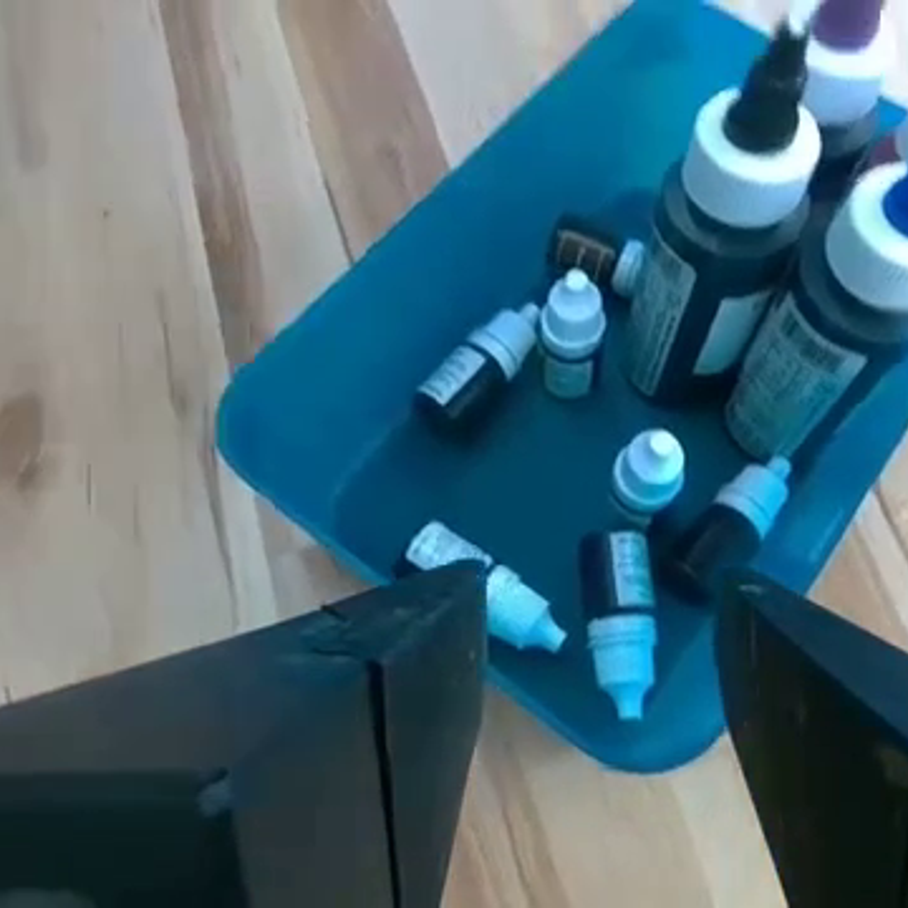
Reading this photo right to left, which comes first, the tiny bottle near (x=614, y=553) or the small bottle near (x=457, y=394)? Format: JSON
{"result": "the tiny bottle"}
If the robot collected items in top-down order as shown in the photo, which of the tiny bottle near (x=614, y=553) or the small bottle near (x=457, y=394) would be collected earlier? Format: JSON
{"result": "the small bottle"}
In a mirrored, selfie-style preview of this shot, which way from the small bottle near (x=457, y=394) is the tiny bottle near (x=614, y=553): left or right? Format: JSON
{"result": "left"}
